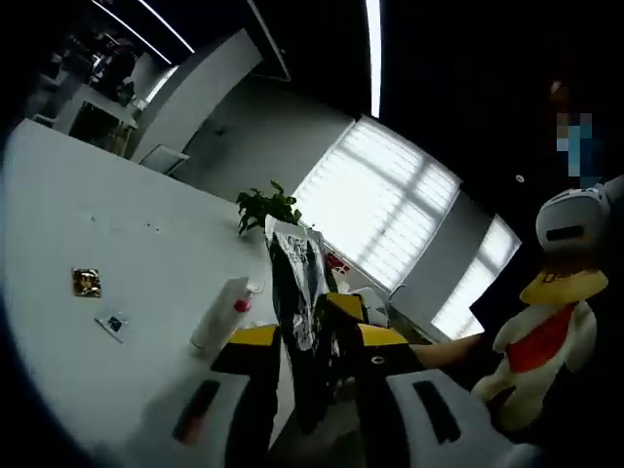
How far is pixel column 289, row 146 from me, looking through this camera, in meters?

about 2.74 metres

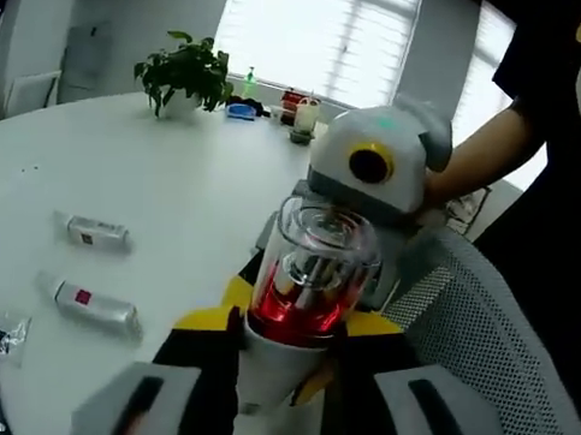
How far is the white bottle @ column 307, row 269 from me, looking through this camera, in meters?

about 0.09 metres

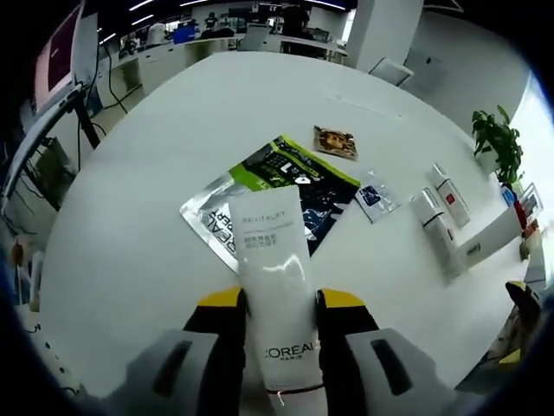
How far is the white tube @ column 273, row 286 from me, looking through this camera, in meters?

about 0.10 metres

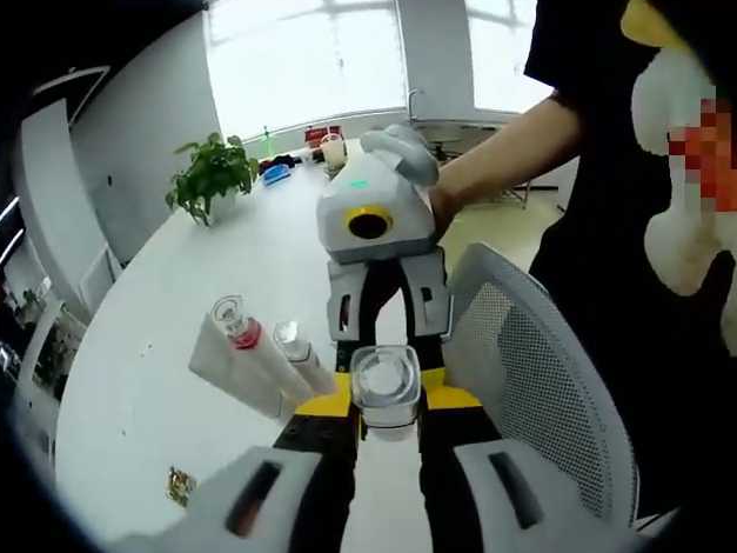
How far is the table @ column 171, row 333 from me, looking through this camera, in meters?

about 0.43 metres

